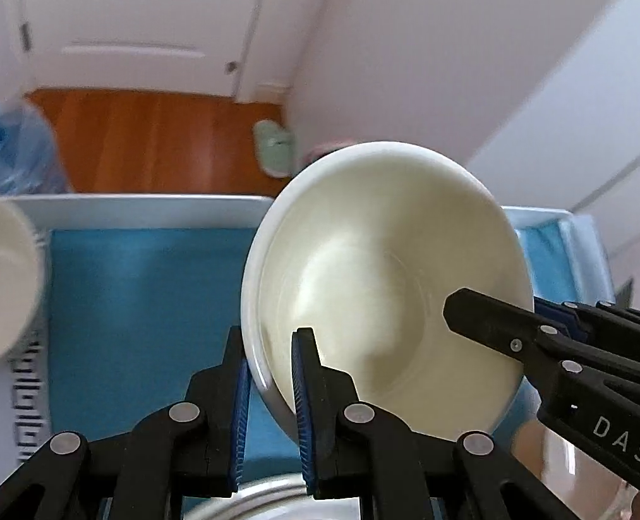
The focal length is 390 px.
The spot at pixel x=224, y=117: more than 700 millimeters from the lens or not?
=> Yes
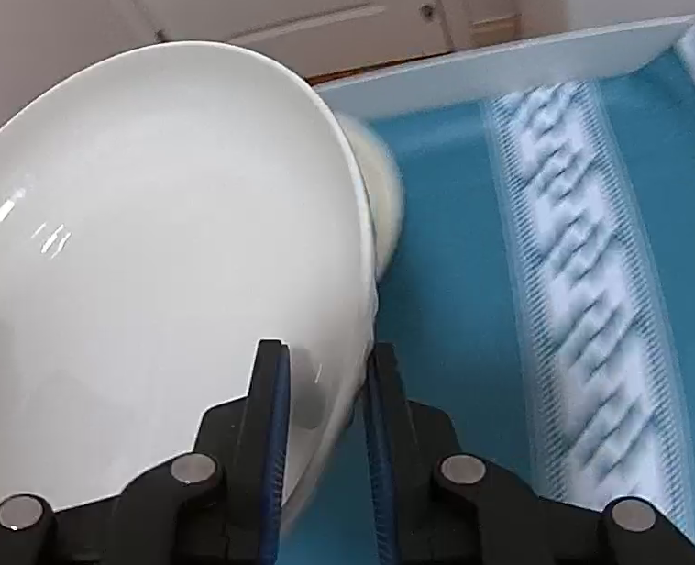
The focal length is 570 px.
The spot at pixel x=660, y=224: more than 160 millimeters from the lens or not?
=> Yes
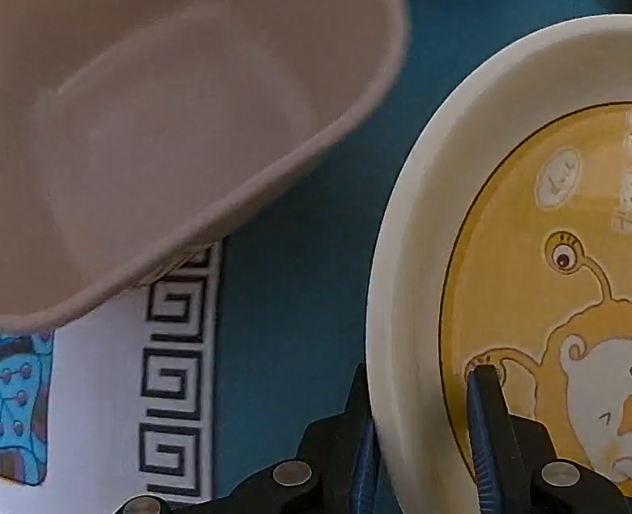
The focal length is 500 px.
The yellow cartoon plate @ x=630, y=325: more than 60 millimeters from the lens or not?
=> Yes
